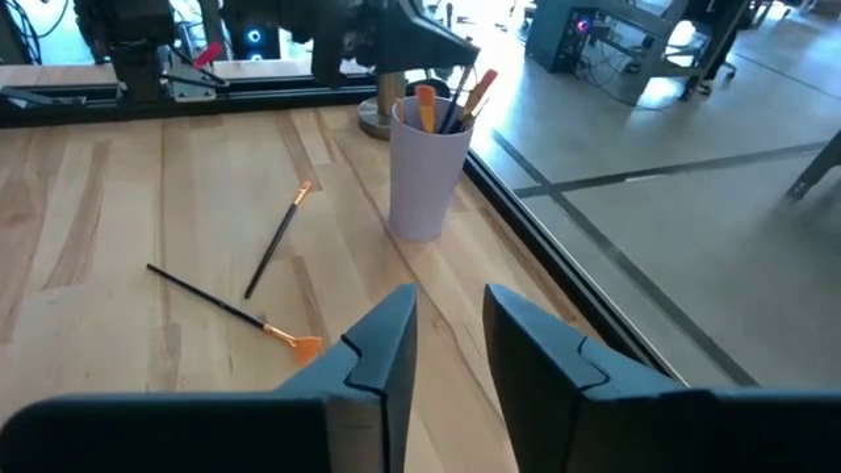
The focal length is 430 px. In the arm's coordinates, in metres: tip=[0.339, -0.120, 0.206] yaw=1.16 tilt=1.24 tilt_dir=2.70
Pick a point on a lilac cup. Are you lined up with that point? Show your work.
Lilac cup: at (423, 184)
Going straight down, the gripper lands: below the image
Offset right in the image ≈ 0.007 m
Offset up in the image ≈ 0.263 m
Image right, in the arm's axes = (cos(yaw), sin(yaw)) = (cos(1.16), sin(1.16)) = (0.399, 0.917)
Image up, in the arm's axes = (-sin(yaw), cos(yaw)) = (-0.917, 0.399)
Move = offset right × image right + offset up × image up = 0.007 × (0.399, 0.917) + 0.263 × (-0.917, 0.399) = (-0.238, 0.111) m
Target = tip + move = (0.339, -0.120) + (-0.238, 0.111) = (0.101, -0.009) m
Distance to move = √((-0.238)² + 0.111²) = 0.263 m
Lined up (within 0.02 m)? 0.263 ≥ 0.02, so no
